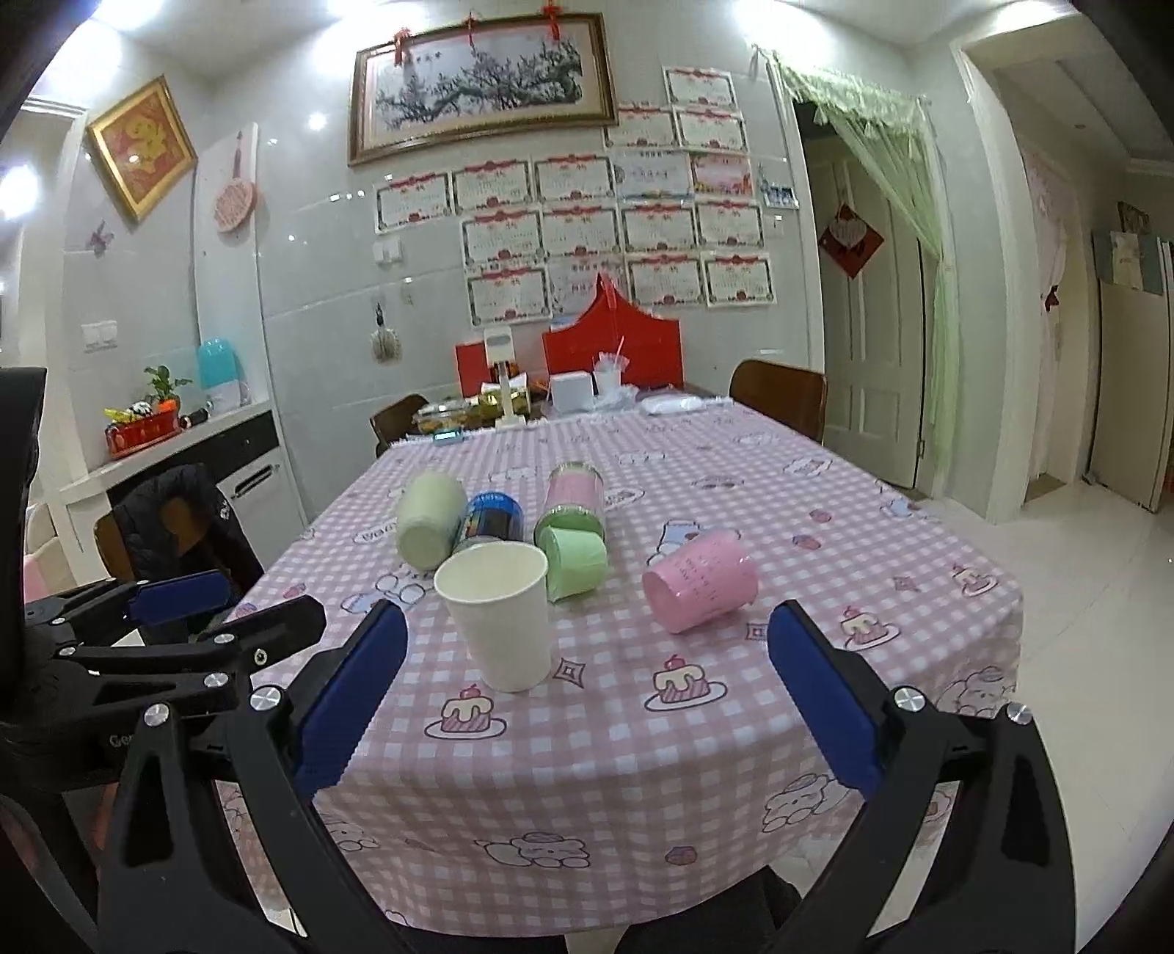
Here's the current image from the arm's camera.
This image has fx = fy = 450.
Q: If a scanner moves across this frame left to right, which of the pink cup at [703, 581] or the white paper cup at [478, 607] gets scanned earlier?
(a) the white paper cup
(b) the pink cup
A: a
Q: Suppose the white paper cup at [478, 607] were placed in the green cup at [577, 555]'s spot. Would it appear larger in the camera image than it does now?
(a) yes
(b) no
A: b
Q: To swap the places of the white paper cup at [478, 607] and the pink cup at [703, 581], which way in the image must the white paper cup at [478, 607] move, left or right?
(a) left
(b) right
A: b
